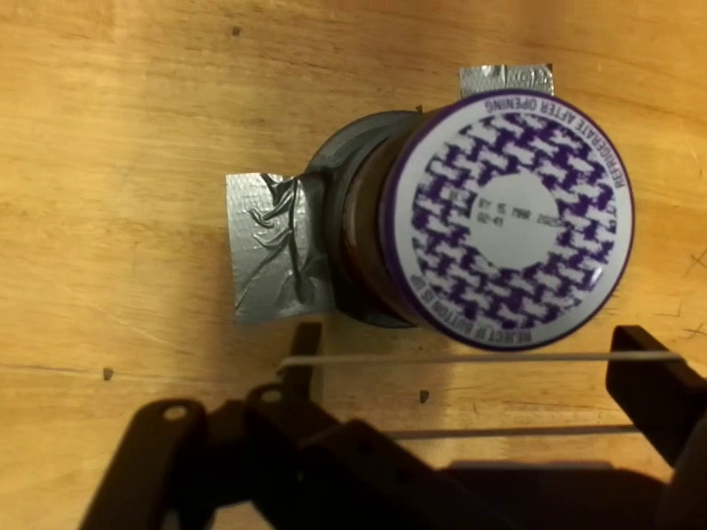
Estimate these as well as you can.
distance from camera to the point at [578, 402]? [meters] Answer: about 0.291 meters
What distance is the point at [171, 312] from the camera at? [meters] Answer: about 0.260 meters
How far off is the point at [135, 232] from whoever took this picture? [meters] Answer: about 0.254 meters
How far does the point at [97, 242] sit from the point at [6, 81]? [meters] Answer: about 0.079 meters
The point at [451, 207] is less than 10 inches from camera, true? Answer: yes
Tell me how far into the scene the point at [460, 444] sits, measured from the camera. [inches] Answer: about 11.2 inches
